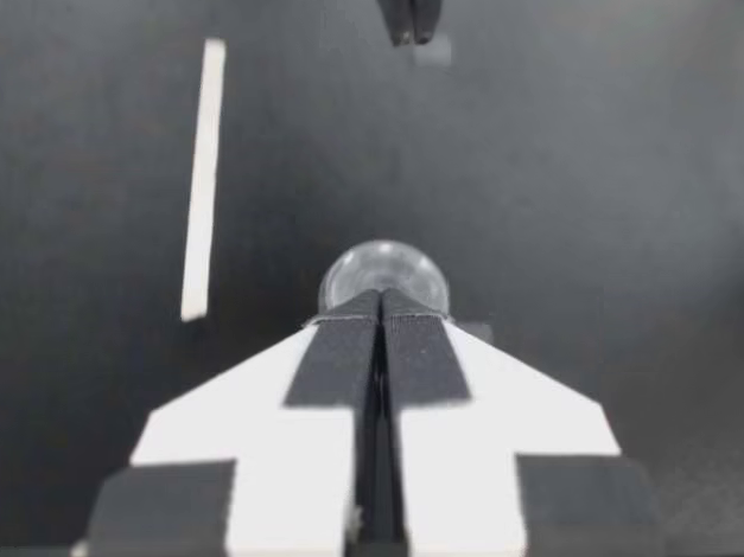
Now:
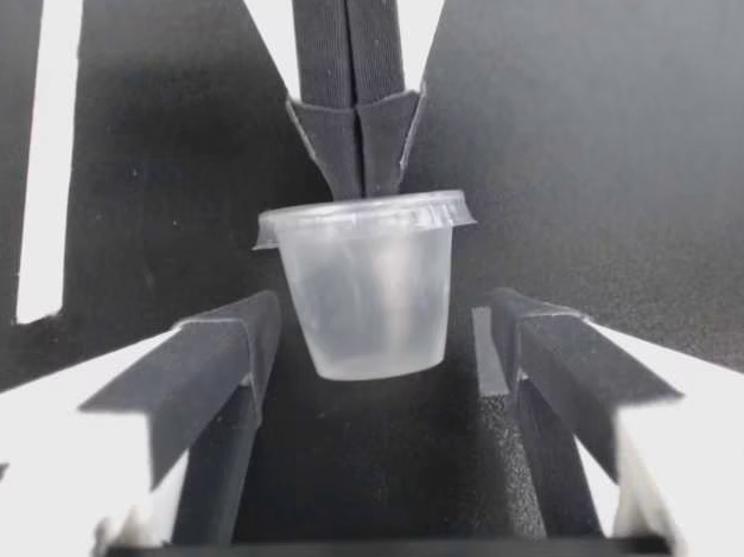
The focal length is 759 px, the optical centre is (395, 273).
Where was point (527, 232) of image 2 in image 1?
[478, 282]
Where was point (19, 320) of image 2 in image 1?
[183, 319]
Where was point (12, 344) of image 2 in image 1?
[179, 329]
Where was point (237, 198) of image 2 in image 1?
[308, 256]
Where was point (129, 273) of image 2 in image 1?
[246, 293]
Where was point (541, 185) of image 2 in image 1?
[487, 256]
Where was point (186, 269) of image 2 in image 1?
[279, 293]
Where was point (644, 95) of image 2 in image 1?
[550, 208]
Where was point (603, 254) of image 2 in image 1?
[524, 295]
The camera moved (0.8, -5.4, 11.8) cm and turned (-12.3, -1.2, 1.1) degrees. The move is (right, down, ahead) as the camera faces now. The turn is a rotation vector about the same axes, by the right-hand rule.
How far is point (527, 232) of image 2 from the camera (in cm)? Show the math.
Match in image 1: (478, 282)
Lens distortion: small
Without the rotation = (478, 282) rotated by (12.3, 1.2, -1.1) degrees = (495, 115)
Parallax in y = 115 - 232 = -117 px
Pixels from centre = 115 - 273 = -158 px
Depth = (focal length · move down - pixels from centre · move ahead) / parallax = (759 · (-5.4) - (-158) · 11.8) / (-117) = (-4098.6 - (-1864.4)) / (-117) = -2234.2 / (-117) = 19.1 cm
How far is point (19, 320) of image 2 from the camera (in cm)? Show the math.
Match in image 1: (183, 319)
Lens distortion: small
Without the rotation = (183, 319) rotated by (12.3, 1.2, -1.1) degrees = (198, 159)
Parallax in x = 198 - 19 = 179 px
Pixels from centre = 198 - 395 = -197 px
Depth = (focal length · move right - pixels from centre · move ahead) / parallax = (759 · 0.8 - (-197) · 11.8) / 179 = (607.2 - (-2324.6)) / 179 = 2931.8 / 179 = 16.4 cm
